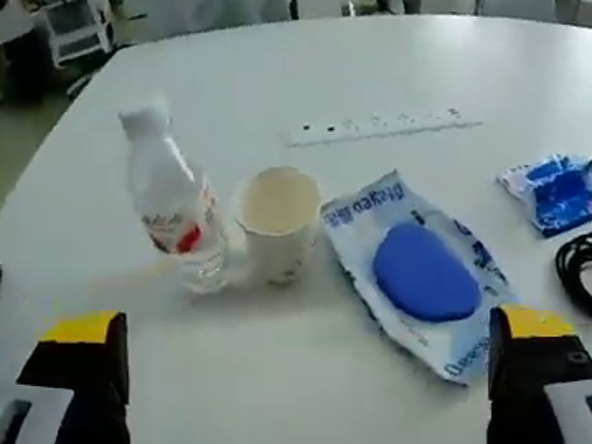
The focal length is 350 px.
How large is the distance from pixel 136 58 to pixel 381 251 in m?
0.796

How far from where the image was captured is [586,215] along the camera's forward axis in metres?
0.302

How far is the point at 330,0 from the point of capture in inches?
102.97

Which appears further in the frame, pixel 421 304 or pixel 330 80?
pixel 330 80

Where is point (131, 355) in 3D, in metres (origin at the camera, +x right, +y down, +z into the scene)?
(-0.138, 0.119, 0.258)

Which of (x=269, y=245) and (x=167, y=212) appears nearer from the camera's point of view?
(x=167, y=212)

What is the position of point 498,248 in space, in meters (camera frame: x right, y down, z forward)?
(0.199, 0.033, 0.304)

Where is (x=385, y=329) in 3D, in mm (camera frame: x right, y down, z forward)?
(66, 84, 252)

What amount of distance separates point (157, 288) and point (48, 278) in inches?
5.57

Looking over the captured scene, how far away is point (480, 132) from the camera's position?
1.421ft

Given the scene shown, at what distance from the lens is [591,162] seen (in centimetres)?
31.6

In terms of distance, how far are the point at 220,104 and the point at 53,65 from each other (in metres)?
2.698

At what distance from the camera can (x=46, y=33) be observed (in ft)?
6.411

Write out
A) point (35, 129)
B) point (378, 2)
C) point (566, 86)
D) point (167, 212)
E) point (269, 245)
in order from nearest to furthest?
point (167, 212) → point (269, 245) → point (566, 86) → point (35, 129) → point (378, 2)

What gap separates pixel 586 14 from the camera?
4.190ft

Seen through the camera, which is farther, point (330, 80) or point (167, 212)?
point (330, 80)

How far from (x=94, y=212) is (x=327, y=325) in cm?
30.5

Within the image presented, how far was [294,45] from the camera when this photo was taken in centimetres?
70.8

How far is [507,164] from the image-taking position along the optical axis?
1.262 ft

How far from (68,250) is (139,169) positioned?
220 millimetres

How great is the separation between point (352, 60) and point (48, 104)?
296.8 cm

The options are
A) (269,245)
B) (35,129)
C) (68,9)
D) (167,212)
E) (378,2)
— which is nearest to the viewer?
(167,212)

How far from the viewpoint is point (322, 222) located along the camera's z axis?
1.128 ft
